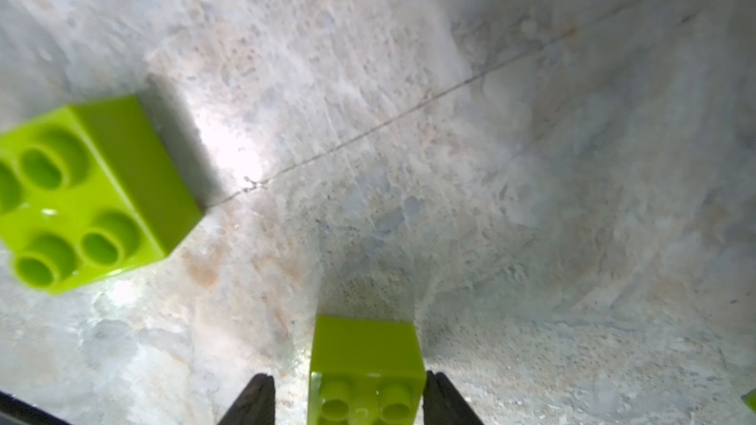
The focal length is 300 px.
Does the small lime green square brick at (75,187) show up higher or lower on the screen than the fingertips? The small lime green square brick at (75,187) is higher in the photo.
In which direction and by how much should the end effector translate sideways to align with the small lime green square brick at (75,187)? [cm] About 5 centimetres left, I think.
